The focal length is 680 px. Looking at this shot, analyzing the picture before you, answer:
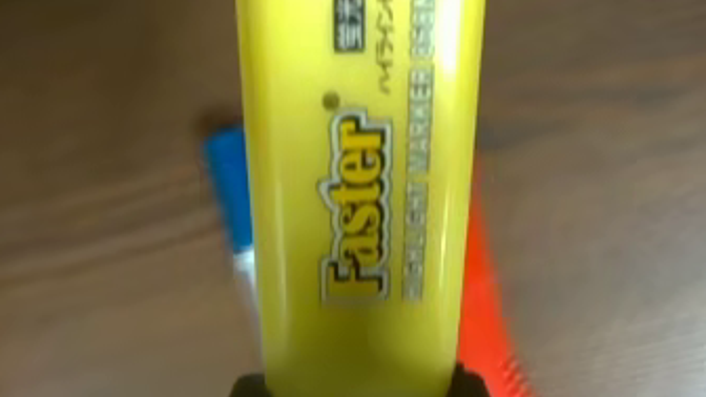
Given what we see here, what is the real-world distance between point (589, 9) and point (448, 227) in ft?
0.56

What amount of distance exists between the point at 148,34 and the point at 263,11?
189 mm

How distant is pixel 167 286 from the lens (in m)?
0.25

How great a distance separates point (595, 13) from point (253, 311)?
0.511 feet

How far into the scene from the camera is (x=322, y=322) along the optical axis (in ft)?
0.26

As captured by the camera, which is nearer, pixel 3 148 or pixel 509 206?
pixel 509 206

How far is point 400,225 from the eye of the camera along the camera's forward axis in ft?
0.24

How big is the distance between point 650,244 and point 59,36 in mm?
218

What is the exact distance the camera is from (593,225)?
22.8cm

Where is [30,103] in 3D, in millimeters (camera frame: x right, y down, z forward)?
(-117, -35, 247)

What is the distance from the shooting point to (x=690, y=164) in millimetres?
222

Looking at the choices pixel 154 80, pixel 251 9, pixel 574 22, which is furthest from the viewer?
pixel 154 80

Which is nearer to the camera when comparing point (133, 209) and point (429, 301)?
point (429, 301)

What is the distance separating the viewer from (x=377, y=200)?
0.07 m

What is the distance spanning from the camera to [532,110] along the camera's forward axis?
0.740 feet

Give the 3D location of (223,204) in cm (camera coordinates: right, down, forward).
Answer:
(-4.5, 0.2, 24.1)

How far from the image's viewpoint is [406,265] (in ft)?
0.25

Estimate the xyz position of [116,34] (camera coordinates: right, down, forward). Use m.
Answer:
(-0.084, -0.058, 0.240)

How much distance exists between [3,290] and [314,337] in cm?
22.0

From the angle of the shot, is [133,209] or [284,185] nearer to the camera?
[284,185]

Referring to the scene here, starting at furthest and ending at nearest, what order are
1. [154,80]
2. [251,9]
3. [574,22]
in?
[154,80] → [574,22] → [251,9]

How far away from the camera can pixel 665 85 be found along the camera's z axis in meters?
0.22
